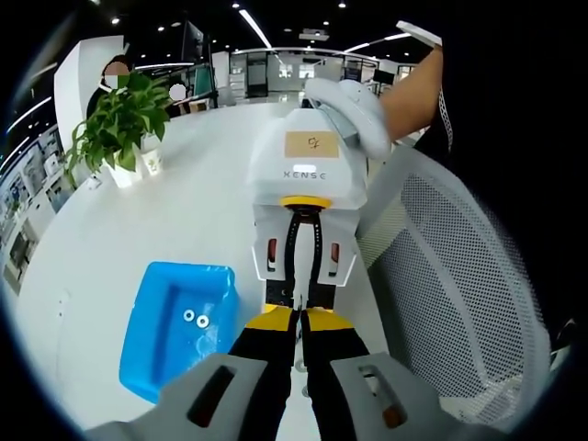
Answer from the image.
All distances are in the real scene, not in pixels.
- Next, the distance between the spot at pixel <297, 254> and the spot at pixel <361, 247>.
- 126 mm
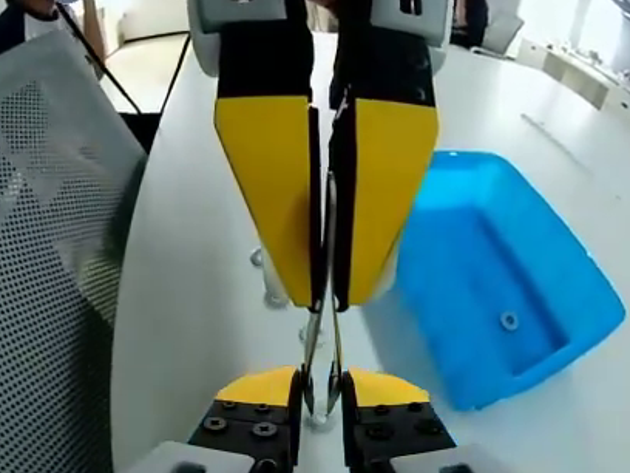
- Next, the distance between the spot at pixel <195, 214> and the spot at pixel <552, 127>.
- 590 mm
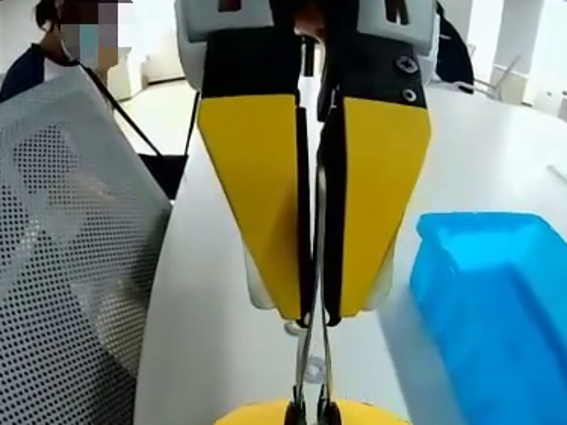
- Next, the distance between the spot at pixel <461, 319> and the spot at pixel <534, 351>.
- 82 mm
